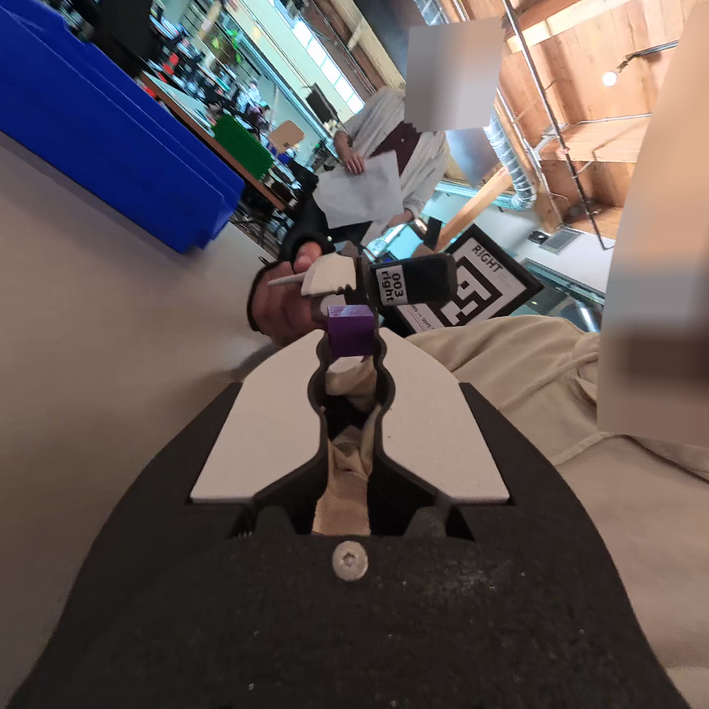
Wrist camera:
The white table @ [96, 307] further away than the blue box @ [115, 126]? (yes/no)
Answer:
no
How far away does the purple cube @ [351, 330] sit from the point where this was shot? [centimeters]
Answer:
Roughly 13.5 cm from the viewpoint.
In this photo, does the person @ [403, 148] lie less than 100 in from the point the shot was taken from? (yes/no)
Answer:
yes
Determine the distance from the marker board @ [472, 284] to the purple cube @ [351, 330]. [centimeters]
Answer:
Straight line: 70.6 cm.
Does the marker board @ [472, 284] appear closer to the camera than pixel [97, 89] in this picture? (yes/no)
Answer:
no
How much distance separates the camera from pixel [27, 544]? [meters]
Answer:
0.132 m.
